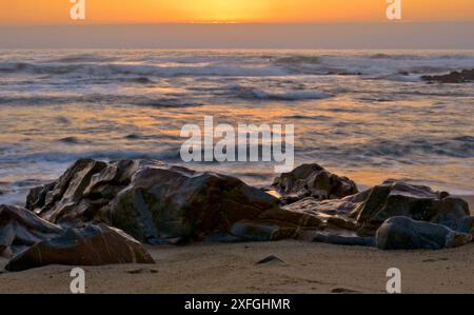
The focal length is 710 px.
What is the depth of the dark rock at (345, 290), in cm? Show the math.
Edges: (330, 290), (358, 290)
Actual size ≈ 14.5 cm
Size in the image = 358 − 330 = 28 px
Depth = focal length × actual size / size in the image = 710 × 14.5 / 28 = 367.7 cm
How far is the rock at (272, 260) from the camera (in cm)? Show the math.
Edges: (255, 263), (285, 261)
Actual size ≈ 19.8 cm
Size in the image = √((285 − 255)² + (263 − 261)²) = 30 px
Depth = focal length × actual size / size in the image = 710 × 19.8 / 30 = 468.6 cm
